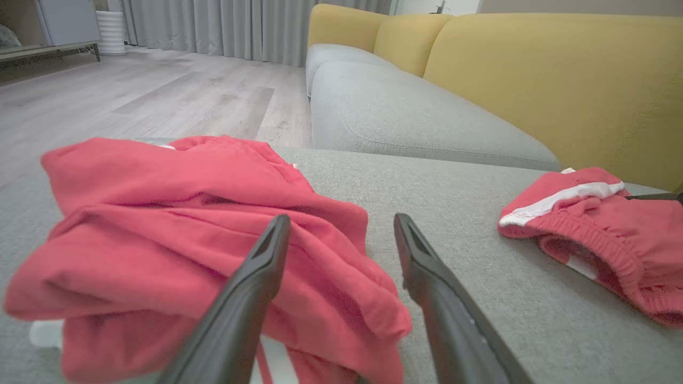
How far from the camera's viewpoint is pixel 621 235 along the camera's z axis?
16.2 cm

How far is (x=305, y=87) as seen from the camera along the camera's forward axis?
228.4 centimetres

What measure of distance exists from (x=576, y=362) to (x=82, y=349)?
0.221m

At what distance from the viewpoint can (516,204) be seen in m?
0.225

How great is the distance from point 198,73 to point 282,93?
2.678ft

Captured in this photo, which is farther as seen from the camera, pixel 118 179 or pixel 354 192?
pixel 354 192

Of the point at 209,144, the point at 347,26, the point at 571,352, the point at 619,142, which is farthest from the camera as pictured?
the point at 347,26

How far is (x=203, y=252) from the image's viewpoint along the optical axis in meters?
0.090

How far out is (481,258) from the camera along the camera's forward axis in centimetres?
18.9

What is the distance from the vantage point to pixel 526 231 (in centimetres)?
19.8

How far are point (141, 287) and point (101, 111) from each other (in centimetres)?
170.6

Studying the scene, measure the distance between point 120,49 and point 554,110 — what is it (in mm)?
3303

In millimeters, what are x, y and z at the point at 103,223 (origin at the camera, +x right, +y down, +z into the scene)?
(-90, 8, 95)

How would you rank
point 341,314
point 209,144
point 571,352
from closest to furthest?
point 341,314
point 571,352
point 209,144

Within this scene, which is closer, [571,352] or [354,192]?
[571,352]

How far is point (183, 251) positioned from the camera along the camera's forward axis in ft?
0.291

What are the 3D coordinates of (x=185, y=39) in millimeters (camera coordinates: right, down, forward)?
(-1808, -1894, 2912)

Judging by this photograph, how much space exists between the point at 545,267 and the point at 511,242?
0.028m

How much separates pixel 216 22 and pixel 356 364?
3.767 m

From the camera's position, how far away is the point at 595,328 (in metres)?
0.153

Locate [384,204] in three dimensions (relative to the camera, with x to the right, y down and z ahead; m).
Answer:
(0.038, 0.001, 0.233)

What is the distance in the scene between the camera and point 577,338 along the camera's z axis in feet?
0.480

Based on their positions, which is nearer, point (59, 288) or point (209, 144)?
point (59, 288)
